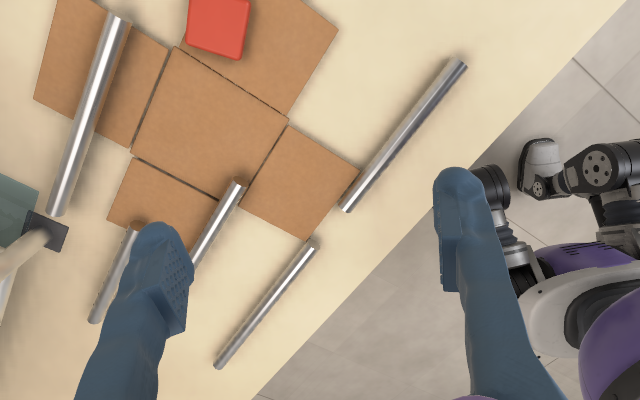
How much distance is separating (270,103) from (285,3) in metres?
0.084

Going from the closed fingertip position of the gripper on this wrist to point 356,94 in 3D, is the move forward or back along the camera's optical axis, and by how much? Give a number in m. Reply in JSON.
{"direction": "forward", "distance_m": 0.181}

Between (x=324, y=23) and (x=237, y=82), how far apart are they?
9.3cm

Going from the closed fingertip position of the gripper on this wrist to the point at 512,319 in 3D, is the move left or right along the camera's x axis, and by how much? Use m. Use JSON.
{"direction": "right", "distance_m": 0.045}

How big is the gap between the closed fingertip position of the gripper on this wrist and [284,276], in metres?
0.284

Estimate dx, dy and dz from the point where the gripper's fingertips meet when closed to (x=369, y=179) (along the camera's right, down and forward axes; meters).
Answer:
(0.057, -0.031, 0.205)

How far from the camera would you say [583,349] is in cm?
53.7

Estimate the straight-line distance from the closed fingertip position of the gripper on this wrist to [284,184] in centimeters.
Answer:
22.3

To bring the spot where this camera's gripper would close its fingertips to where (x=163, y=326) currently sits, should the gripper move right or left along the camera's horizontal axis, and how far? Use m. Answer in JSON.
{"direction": "left", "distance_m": 0.044}

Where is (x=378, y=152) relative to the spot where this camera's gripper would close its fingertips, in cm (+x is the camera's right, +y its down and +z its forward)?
(6.5, -5.8, 20.0)

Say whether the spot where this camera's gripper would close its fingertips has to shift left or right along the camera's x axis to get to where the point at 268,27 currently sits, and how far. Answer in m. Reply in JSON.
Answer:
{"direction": "left", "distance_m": 0.039}

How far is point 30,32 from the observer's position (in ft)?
0.937

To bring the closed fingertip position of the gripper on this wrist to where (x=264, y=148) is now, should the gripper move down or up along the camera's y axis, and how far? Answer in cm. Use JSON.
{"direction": "up", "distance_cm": 6.3}

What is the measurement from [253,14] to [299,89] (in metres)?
0.071

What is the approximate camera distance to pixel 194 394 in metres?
0.538

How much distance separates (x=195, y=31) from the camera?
0.272 m

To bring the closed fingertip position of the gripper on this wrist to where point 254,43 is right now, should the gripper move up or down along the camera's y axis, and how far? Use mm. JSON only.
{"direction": "up", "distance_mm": 147}

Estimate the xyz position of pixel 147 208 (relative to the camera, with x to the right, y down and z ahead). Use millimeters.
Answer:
(-191, 9, 364)

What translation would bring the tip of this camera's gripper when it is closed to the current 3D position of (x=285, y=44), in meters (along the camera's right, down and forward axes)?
(-0.025, -0.147, 0.154)

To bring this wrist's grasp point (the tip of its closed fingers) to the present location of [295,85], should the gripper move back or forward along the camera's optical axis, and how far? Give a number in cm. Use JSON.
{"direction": "forward", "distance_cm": 17.0}
